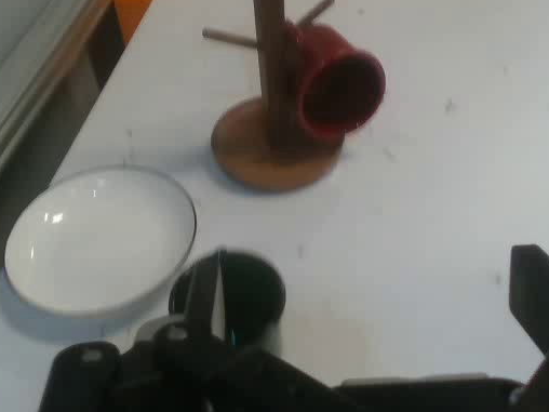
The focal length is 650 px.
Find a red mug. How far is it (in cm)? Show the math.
Pixel: (342, 84)
Endpoints: (334, 30), (344, 133)
Size in the image = √((344 − 334)² + (133 − 30)²) = 103 px
Actual size ≈ 10.8 cm
Distance = focal length × actual size ÷ size in the image = 650 × 10.8 ÷ 103 = 68.2 cm
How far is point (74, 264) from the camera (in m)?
0.63
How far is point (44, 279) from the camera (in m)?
0.61
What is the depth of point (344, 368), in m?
0.54
